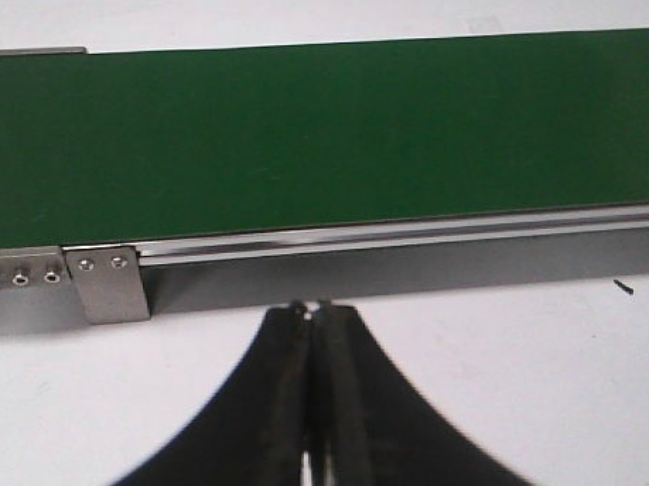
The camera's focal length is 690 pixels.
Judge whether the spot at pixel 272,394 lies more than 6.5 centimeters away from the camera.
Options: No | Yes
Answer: Yes
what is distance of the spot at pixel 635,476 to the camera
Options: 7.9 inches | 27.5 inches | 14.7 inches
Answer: 14.7 inches
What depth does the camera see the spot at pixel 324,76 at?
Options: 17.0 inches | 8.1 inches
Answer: 17.0 inches
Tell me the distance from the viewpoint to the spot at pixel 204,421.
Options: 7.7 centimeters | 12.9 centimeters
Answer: 7.7 centimeters
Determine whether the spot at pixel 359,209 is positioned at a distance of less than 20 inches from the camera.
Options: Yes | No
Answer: Yes
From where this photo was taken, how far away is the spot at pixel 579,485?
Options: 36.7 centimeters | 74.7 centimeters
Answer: 36.7 centimeters
